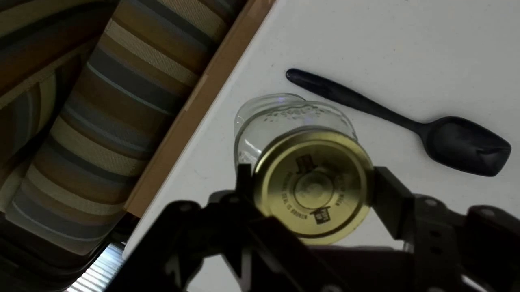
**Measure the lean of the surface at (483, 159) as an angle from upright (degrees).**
71 deg

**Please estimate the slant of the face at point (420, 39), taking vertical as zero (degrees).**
90 deg

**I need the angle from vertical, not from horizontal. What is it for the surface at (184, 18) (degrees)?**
80 deg

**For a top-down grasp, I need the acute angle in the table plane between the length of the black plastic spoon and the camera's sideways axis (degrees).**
23 deg

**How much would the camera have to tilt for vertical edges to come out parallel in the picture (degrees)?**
76 deg

